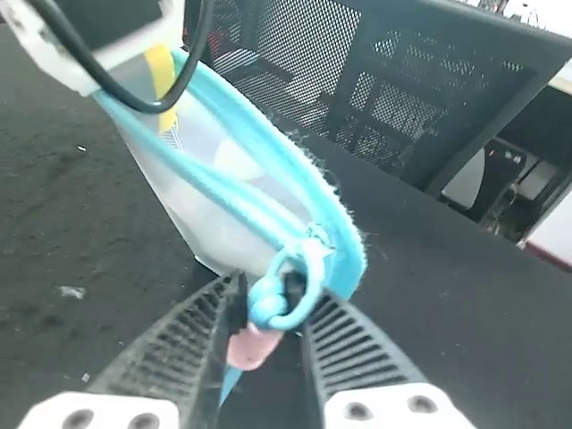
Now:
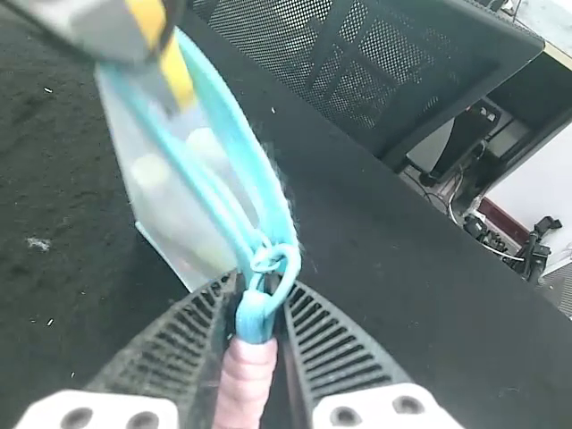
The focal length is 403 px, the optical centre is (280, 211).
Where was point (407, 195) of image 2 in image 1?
[457, 220]
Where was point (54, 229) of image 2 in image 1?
[88, 277]
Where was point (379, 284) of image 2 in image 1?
[448, 314]
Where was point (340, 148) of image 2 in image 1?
[376, 180]
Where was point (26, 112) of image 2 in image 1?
[60, 169]
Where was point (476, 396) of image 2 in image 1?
out of view
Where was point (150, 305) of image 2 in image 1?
hidden
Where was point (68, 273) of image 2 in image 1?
[103, 322]
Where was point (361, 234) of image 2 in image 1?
[416, 262]
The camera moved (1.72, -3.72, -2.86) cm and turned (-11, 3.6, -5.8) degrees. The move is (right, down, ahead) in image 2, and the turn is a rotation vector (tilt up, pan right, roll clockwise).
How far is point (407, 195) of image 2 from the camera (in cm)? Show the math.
Same point in image 1: (457, 220)
Lens distortion: small
Without the rotation = (457, 220) rotated by (11, -3.6, 5.8) degrees = (431, 159)
Disparity in y = 159 − 195 = -36 px
Pixels from centre = 159 − 211 = -52 px
Depth = (focal length × move down − pixels from centre × move ahead) / disparity = (403 × (-3.72) − (-52) × (-2.86)) / (-36) = (-1499.16 − 148.72) / (-36) = -1647.88 / (-36) = 45.8 cm
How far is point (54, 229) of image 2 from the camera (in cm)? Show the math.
Same point in image 1: (88, 277)
Lens distortion: small
Without the rotation = (88, 277) rotated by (11, -3.6, 5.8) degrees = (56, 179)
Disparity in y = 179 − 229 = -50 px
Pixels from centre = 179 − 211 = -32 px
Depth = (focal length × move down − pixels from centre × move ahead) / disparity = (403 × (-3.72) − (-32) × (-2.86)) / (-50) = (-1499.16 − 91.52) / (-50) = -1590.68 / (-50) = 31.8 cm
